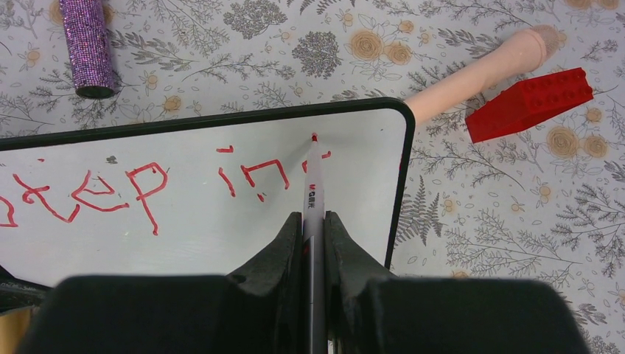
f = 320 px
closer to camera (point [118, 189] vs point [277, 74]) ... point [118, 189]
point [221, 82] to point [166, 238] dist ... 20.8 centimetres
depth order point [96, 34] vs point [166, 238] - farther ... point [96, 34]
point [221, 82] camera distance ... 36.8 centimetres
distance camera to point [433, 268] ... 34.5 centimetres
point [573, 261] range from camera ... 35.3 centimetres
